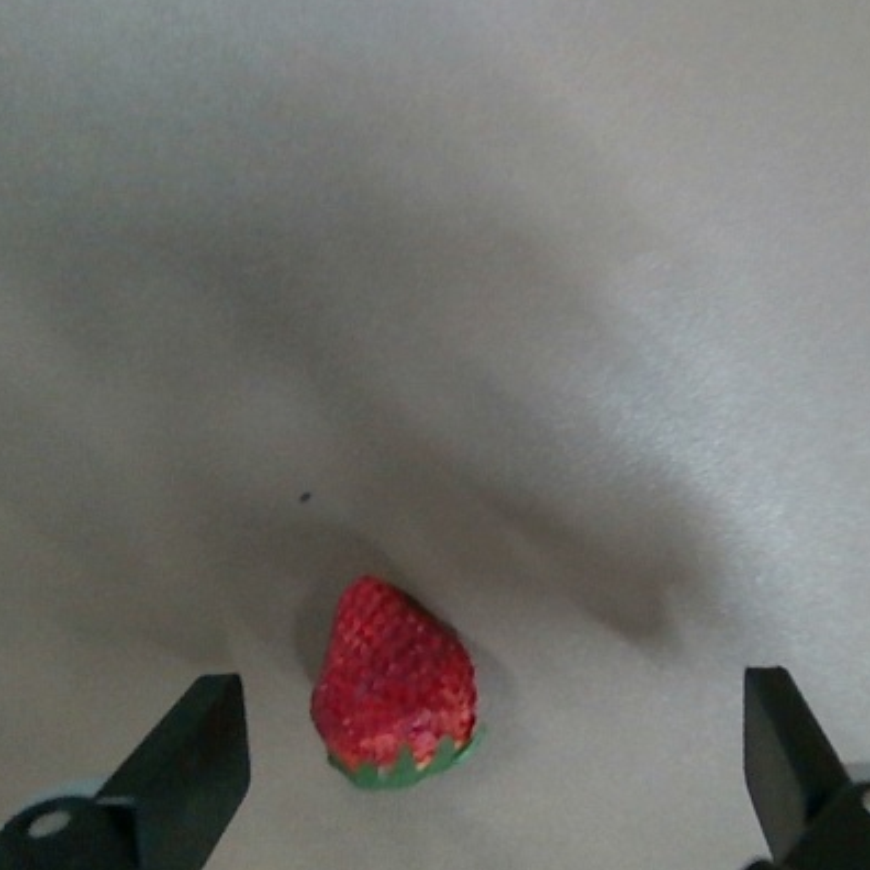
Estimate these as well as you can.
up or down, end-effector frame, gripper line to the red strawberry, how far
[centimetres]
up by 0.8cm
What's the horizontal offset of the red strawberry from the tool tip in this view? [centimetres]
left by 1.8cm
